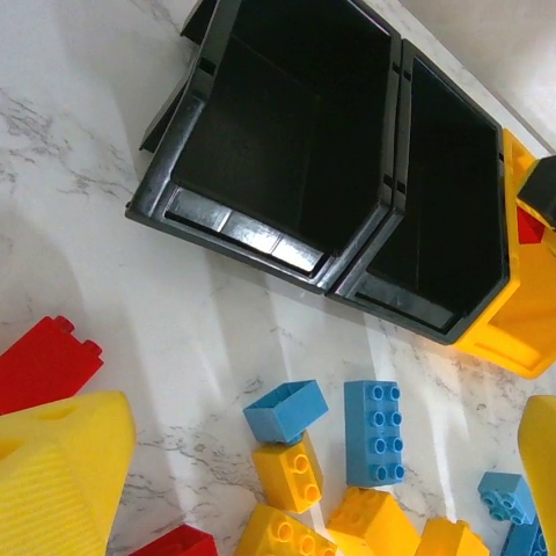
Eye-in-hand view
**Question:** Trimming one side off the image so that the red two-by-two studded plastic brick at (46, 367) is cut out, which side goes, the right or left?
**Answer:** left

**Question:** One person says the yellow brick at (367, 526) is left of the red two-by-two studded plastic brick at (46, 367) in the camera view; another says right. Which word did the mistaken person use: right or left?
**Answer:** left

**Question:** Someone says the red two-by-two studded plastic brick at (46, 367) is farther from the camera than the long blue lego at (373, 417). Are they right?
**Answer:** no

